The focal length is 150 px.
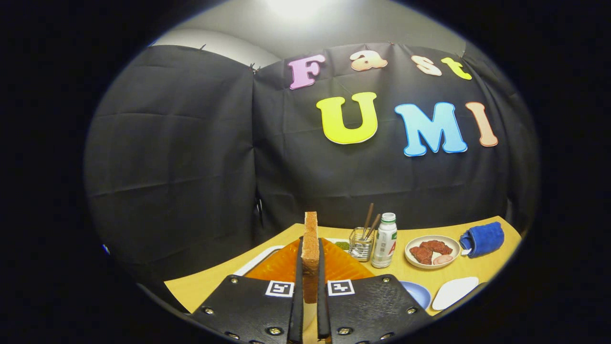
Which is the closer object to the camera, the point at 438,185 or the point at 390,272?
the point at 390,272

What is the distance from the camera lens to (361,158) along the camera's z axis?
2.254 ft

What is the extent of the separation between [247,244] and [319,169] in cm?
67.7

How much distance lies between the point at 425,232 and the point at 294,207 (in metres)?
0.694

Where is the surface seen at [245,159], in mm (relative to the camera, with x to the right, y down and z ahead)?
(-380, -98, 844)

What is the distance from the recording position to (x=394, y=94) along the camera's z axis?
1.944 ft

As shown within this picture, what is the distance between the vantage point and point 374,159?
662 millimetres

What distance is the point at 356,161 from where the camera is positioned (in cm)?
69.6

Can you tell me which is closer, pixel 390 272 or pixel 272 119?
pixel 390 272

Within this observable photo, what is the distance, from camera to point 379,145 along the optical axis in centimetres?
65.1

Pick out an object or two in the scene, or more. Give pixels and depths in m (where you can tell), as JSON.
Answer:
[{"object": "white dish", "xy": [453, 292]}, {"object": "bread slice", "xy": [310, 239]}, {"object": "rolled blue cloth", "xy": [483, 239]}, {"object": "orange tray", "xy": [281, 265]}, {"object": "white bottle", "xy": [384, 240], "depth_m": 0.336}, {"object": "glass holder", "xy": [360, 246]}]

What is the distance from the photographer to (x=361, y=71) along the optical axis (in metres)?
0.650

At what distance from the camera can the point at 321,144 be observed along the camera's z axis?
0.760 metres

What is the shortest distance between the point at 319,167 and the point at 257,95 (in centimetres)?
70.9

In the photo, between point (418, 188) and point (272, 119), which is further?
point (272, 119)

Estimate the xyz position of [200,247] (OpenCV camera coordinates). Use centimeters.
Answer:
(-54.8, 41.9, 53.2)

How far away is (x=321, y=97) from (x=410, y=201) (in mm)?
772

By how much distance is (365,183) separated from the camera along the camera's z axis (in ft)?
2.230
